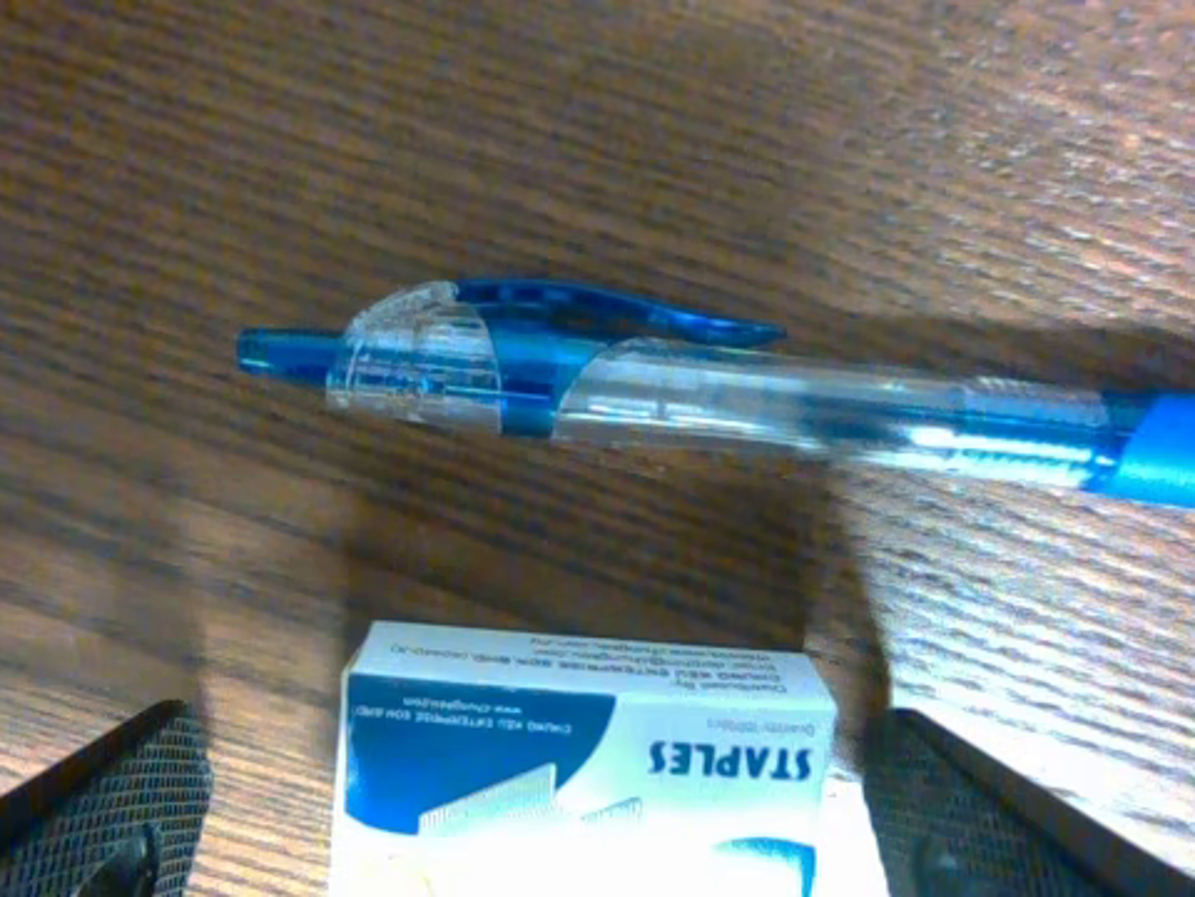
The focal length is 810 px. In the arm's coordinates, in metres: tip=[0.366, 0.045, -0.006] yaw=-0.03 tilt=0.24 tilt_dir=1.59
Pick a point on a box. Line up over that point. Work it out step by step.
Box: pixel (578, 768)
Where the gripper would land: (538, 742)
Offset right in the picture ≈ 0.004 m
Offset up in the picture ≈ 0.003 m
Picture right, in the arm's axes = (cos(yaw), sin(yaw)) = (cos(-0.03), sin(-0.03)) = (1.000, -0.030)
Picture up, in the arm's axes = (-sin(yaw), cos(yaw)) = (0.030, 1.000)
Move = offset right × picture right + offset up × picture up = 0.004 × (1.000, -0.030) + 0.003 × (0.030, 1.000) = (0.004, 0.003) m
New position = tip + move = (0.366, 0.045) + (0.004, 0.003) = (0.370, 0.048) m
Length of the move = √(0.004² + 0.003²) = 0.005 m
Lined up already (within 0.02 m)? 0.005 < 0.02, so yes
